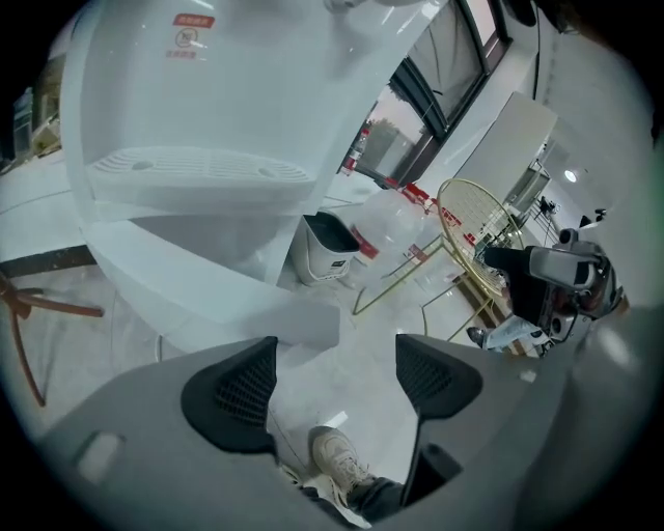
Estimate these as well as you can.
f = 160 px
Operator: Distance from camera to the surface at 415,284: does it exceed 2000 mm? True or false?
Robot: False
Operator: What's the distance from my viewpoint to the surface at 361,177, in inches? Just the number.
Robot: 33.6
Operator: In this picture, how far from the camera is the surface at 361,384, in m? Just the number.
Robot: 0.448
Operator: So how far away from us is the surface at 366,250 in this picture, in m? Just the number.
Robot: 0.619
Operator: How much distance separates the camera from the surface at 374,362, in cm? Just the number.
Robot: 52.5
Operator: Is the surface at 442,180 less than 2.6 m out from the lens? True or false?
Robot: True
